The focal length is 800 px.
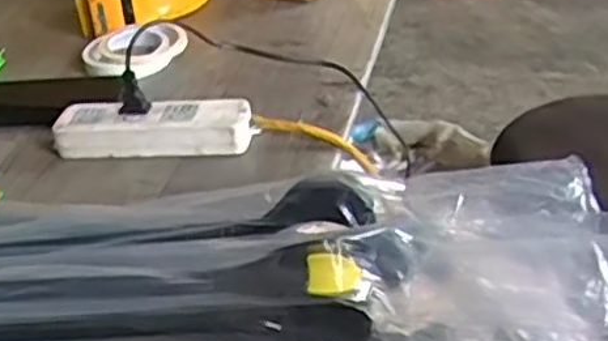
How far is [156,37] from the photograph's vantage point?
846 mm

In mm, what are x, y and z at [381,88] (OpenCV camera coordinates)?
(183, -196, 1915)

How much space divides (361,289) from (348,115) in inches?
11.15

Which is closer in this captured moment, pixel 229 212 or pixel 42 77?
pixel 229 212

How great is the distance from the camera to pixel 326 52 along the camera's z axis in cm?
79.7

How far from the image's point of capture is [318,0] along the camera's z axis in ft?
2.986

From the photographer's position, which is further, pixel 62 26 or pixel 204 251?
pixel 62 26

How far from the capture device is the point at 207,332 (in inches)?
18.55

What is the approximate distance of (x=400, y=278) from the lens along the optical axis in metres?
0.447

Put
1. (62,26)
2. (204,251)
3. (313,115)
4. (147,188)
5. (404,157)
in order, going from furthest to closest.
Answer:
(404,157), (62,26), (313,115), (147,188), (204,251)

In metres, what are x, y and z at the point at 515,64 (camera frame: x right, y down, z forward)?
(0.470, -0.235, 1.799)

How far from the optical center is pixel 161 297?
0.458 metres

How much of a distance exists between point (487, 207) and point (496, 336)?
76 mm

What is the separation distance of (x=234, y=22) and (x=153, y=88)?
12.6 centimetres

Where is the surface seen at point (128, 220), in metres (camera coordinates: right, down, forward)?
(-0.116, 0.033, 0.530)

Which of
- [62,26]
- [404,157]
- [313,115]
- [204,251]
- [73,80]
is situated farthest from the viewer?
[404,157]

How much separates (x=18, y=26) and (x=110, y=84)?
0.201 meters

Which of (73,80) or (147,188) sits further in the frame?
(73,80)

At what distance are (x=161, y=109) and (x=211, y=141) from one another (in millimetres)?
58

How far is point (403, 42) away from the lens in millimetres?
1931

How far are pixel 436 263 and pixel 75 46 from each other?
545mm

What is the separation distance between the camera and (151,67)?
811mm

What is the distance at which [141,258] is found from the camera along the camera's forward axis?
1.577ft
